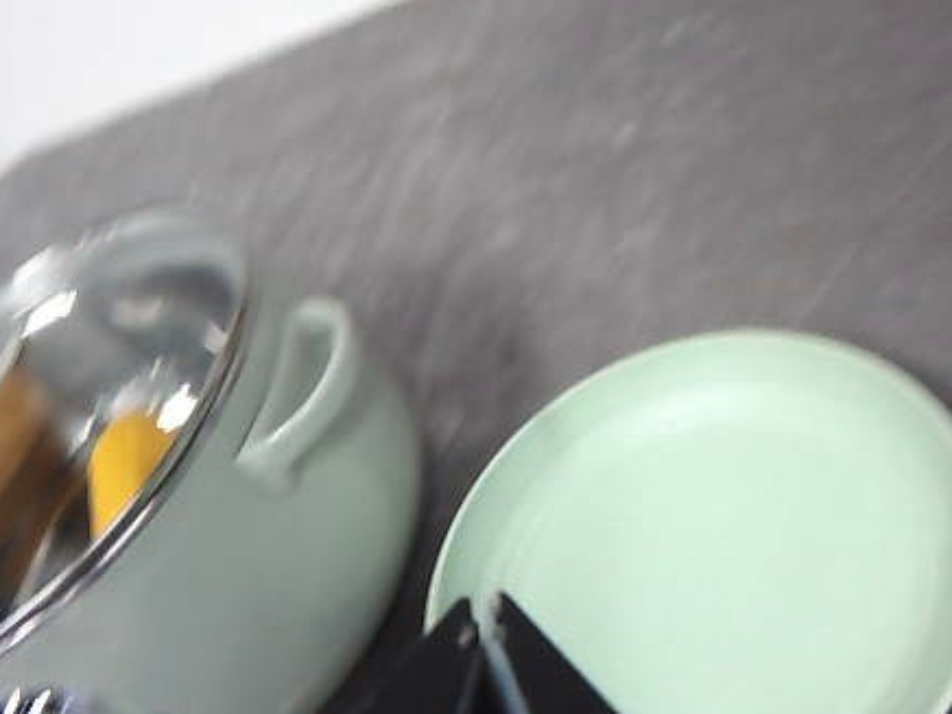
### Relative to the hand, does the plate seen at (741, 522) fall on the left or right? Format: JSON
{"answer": "right"}

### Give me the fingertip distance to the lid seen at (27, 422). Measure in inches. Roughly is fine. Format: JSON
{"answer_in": 17}

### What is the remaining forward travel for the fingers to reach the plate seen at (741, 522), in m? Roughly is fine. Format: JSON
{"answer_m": 0.20}

